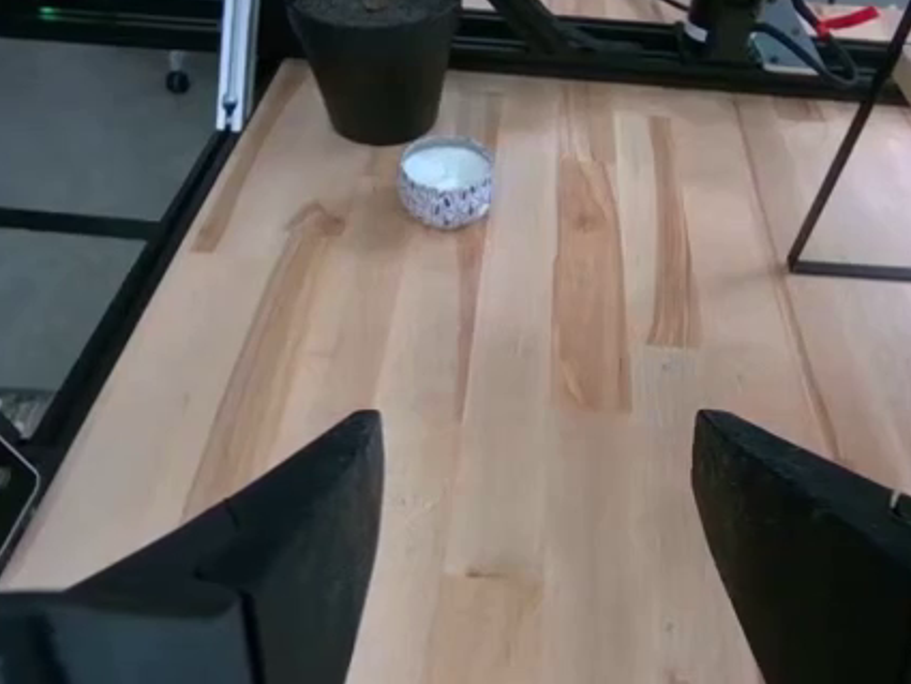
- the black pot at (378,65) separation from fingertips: 39.8 centimetres
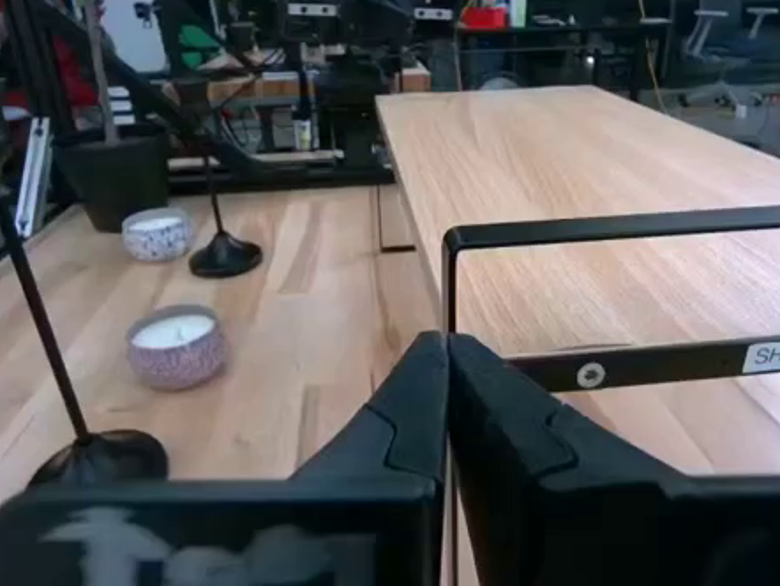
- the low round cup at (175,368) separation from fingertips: 30.4 centimetres
